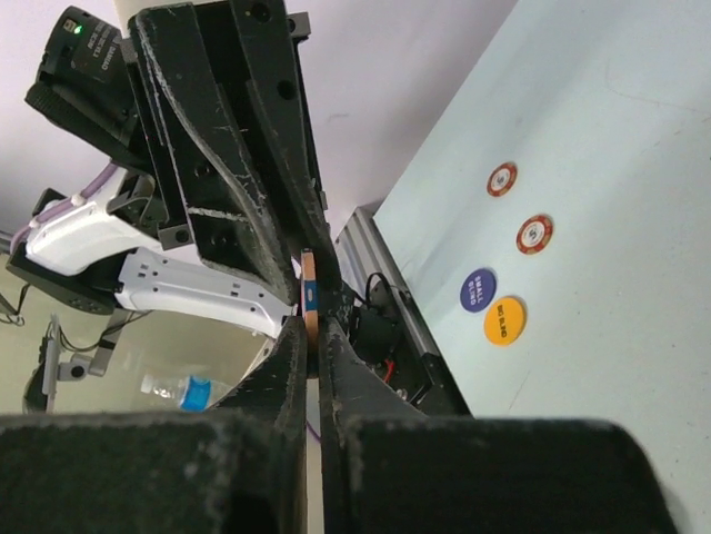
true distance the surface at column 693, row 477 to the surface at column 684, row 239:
16.0 cm
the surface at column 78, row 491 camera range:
3.0 cm
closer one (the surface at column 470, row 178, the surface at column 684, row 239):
The surface at column 684, row 239
